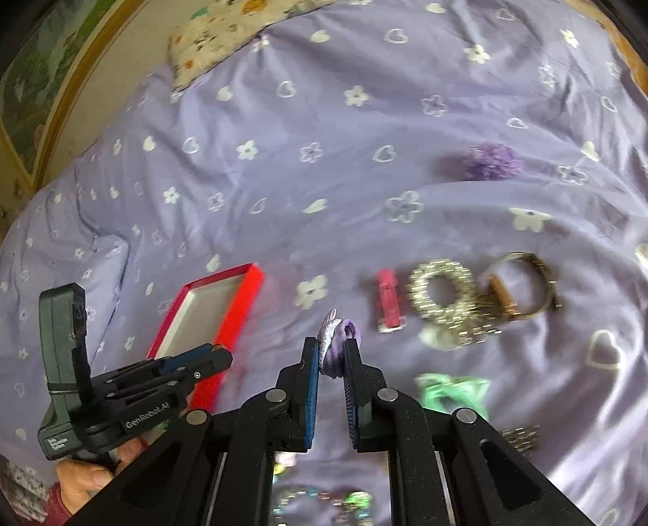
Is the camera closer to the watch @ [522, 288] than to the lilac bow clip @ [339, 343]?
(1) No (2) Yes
1
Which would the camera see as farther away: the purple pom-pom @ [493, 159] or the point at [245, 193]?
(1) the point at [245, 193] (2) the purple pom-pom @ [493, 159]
1
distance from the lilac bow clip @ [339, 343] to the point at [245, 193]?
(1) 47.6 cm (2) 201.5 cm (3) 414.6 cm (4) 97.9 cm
1
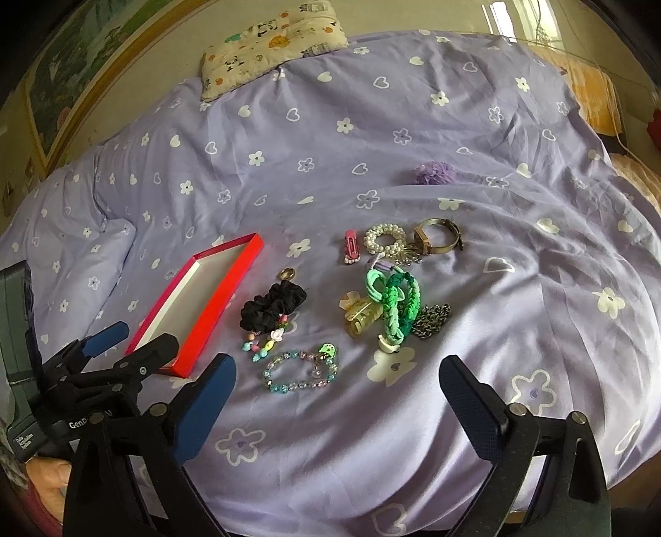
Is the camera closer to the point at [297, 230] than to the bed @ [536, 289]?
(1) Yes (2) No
2
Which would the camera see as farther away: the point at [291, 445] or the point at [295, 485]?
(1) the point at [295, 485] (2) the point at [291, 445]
2
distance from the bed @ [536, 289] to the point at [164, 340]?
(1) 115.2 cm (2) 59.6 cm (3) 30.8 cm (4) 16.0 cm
3
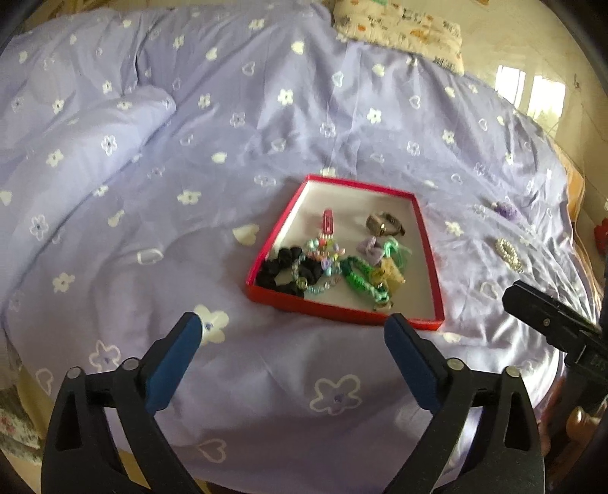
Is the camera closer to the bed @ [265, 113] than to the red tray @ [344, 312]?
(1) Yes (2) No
2
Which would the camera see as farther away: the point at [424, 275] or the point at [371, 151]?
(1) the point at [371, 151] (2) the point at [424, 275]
1
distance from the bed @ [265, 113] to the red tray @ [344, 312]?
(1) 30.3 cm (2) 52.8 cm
2
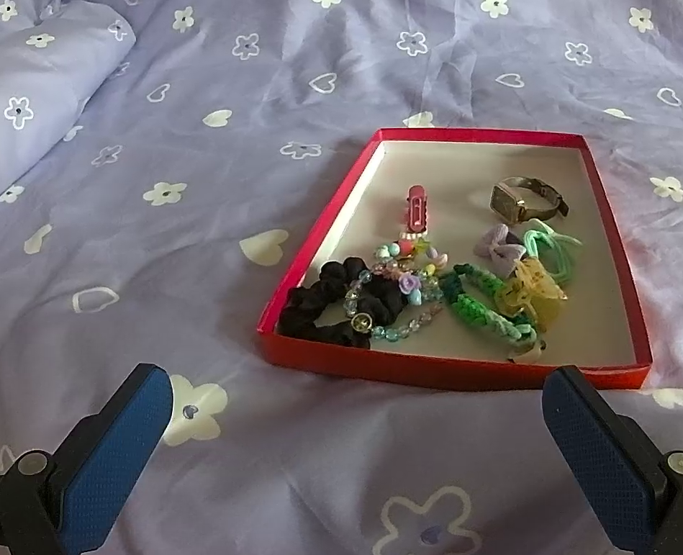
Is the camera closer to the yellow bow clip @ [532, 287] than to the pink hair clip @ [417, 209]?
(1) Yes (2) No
1
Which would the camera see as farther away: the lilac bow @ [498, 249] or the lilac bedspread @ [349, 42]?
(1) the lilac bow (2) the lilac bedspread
2
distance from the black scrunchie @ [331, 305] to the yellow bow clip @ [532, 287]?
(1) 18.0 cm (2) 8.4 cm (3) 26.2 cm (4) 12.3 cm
4
